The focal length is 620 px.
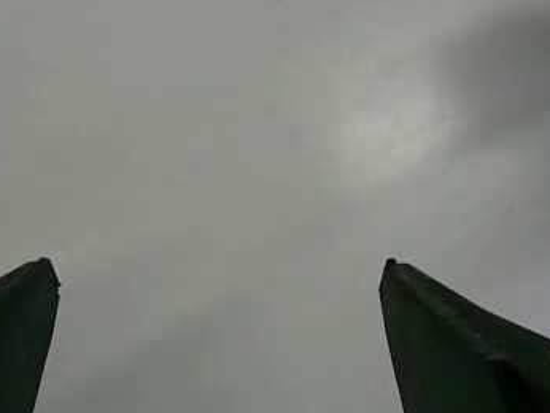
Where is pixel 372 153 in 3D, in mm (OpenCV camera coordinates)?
(52, -29, 337)

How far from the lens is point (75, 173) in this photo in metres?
0.336

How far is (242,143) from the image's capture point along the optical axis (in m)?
0.337

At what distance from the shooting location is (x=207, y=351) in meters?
0.335

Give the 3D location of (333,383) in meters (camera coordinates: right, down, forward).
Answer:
(0.031, 0.095, 0.335)

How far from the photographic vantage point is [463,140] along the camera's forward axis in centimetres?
33.8

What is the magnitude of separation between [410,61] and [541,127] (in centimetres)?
7.8

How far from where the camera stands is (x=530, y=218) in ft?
1.107

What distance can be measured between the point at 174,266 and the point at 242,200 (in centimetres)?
5.1

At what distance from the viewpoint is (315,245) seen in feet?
1.104

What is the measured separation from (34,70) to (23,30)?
0.023 m

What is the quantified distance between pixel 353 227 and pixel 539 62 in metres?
0.134

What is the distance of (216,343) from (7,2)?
222 mm

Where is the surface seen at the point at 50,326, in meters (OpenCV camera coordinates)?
(-0.053, 0.028, 0.145)

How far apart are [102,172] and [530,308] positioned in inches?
9.48

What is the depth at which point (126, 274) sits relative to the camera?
0.335 m

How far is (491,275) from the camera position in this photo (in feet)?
1.105

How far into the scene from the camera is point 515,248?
33.7 cm
